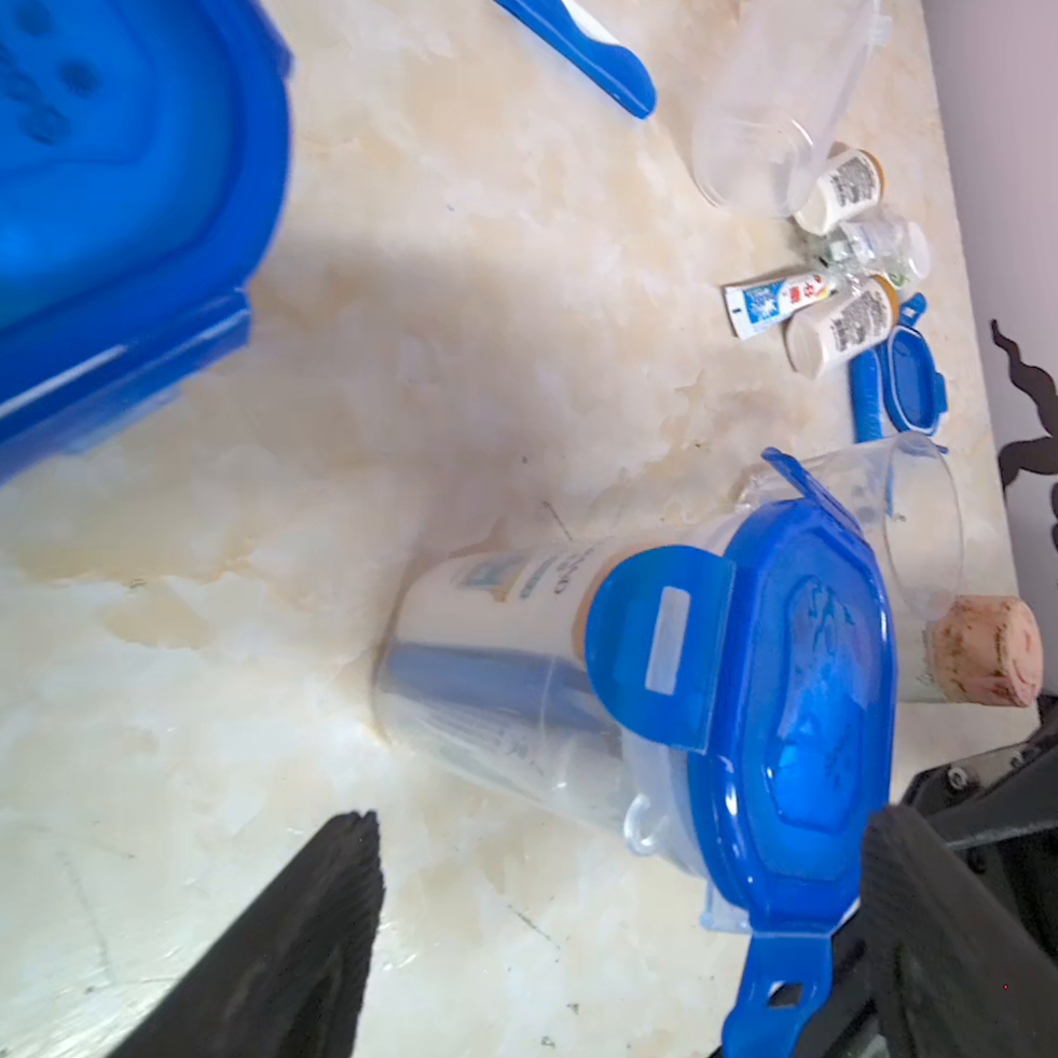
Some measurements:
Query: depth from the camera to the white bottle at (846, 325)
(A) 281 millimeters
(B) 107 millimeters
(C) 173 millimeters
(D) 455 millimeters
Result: (D)
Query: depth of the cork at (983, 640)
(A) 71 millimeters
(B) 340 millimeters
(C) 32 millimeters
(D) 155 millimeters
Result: (B)
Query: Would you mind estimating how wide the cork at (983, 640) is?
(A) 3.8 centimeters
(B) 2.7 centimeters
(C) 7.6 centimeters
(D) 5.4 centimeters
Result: (D)
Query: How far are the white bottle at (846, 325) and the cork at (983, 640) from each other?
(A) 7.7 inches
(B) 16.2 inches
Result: (A)
